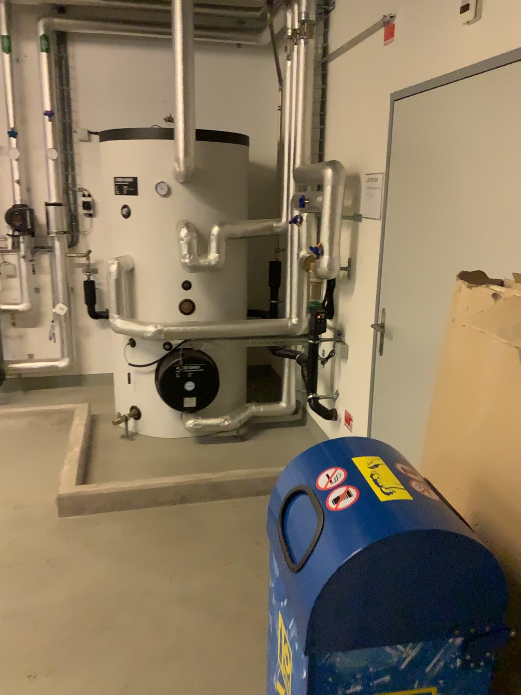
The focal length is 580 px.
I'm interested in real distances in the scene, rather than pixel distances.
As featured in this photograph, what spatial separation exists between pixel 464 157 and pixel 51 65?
129 inches

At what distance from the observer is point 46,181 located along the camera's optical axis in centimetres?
425

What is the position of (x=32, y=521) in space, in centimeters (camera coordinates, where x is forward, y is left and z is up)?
(287, 113, -90)

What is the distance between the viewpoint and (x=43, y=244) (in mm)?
4355

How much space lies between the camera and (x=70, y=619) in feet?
7.32

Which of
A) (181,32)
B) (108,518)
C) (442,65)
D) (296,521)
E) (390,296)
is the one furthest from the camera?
(181,32)

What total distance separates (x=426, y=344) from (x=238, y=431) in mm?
1950

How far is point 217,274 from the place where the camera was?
147 inches

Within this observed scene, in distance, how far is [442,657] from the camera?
1.06 m

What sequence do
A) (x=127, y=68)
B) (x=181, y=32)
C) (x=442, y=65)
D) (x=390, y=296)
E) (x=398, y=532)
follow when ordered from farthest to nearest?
(x=127, y=68) > (x=181, y=32) > (x=390, y=296) > (x=442, y=65) > (x=398, y=532)

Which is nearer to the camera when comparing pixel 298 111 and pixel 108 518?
pixel 108 518

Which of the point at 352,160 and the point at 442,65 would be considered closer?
the point at 442,65

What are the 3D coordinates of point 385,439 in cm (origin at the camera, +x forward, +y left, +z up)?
(275, -60, -48)

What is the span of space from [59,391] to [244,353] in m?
1.57

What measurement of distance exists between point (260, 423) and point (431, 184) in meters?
2.28

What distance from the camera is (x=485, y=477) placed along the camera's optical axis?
133 centimetres

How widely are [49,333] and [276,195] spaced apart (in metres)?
2.14

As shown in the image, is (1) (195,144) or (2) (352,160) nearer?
(2) (352,160)

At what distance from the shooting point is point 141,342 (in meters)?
3.79

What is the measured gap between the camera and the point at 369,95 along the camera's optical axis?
9.10 ft

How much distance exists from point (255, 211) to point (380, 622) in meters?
4.15

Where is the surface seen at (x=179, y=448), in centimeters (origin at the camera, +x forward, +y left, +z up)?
(373, 52, -70)

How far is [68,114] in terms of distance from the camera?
418 centimetres
